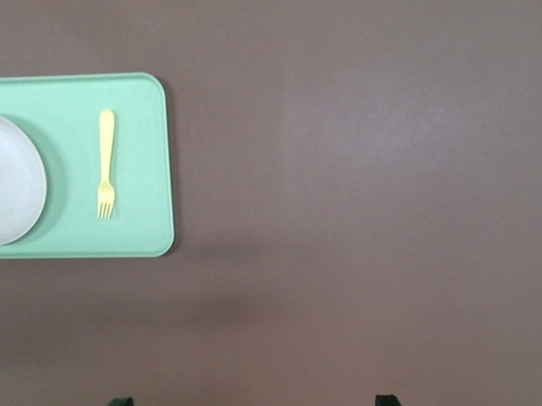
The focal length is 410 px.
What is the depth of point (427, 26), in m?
0.55
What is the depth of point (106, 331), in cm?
65.4
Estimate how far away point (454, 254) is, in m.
0.60
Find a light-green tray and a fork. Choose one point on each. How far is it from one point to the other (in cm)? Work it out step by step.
Light-green tray: pixel (56, 109), depth ~ 59.5 cm
Fork: pixel (105, 189), depth ~ 61.0 cm
Gap in the image plane ~ 13.4 cm
Depth gap = 61.0 - 59.5 = 1.5 cm
Distance = sqrt(gap in the image plane**2 + depth gap**2) = sqrt(13.4**2 + 1.5**2) = 13.5 cm
